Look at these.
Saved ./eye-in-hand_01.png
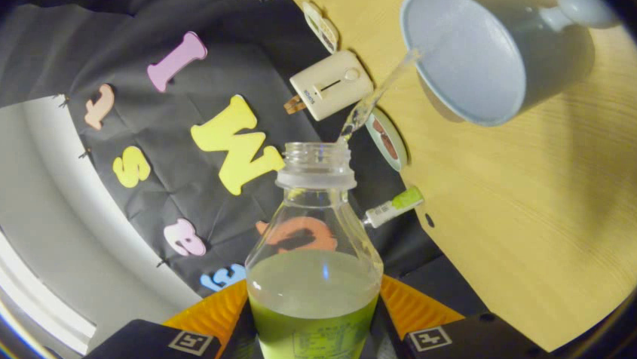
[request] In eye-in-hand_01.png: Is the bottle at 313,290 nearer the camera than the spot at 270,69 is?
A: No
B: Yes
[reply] B
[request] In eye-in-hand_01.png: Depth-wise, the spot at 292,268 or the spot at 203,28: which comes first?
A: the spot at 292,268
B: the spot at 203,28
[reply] A
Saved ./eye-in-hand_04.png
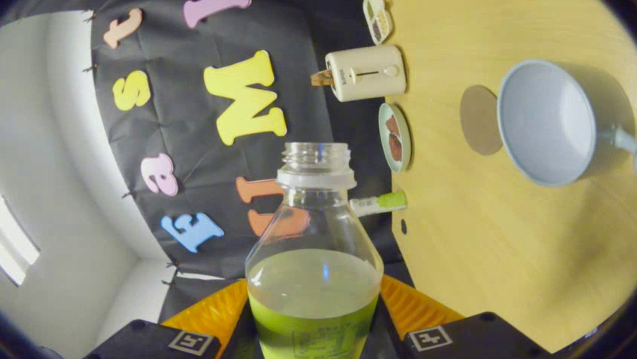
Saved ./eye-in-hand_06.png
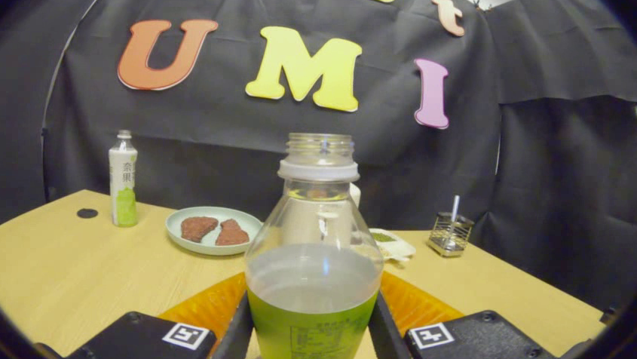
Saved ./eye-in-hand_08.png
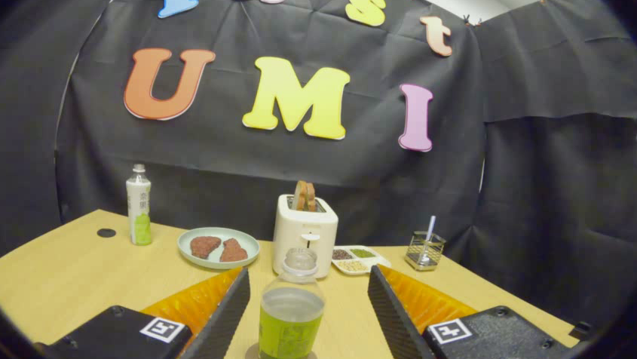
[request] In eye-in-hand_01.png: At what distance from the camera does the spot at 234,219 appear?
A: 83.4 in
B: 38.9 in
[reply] B
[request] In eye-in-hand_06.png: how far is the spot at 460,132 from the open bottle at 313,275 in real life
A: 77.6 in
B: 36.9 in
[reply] B
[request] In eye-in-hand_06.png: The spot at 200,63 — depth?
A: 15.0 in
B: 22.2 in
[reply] B
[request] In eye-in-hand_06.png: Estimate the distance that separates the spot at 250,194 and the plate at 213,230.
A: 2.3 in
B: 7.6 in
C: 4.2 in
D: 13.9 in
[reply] B
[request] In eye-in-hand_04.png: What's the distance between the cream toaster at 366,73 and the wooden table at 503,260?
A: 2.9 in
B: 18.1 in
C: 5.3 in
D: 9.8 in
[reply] B
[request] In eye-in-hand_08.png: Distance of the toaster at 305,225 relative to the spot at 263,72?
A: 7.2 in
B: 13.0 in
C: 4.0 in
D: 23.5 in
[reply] D
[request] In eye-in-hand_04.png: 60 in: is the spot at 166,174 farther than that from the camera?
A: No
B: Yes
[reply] A
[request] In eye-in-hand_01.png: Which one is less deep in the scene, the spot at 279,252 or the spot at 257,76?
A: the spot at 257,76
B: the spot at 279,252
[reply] B
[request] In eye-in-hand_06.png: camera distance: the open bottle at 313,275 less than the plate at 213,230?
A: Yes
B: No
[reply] A
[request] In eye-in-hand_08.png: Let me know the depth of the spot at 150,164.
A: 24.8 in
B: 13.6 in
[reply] A
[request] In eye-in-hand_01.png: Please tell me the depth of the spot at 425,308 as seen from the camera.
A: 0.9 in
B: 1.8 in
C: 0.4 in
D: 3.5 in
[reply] D
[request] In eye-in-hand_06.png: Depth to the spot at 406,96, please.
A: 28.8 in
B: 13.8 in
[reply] A
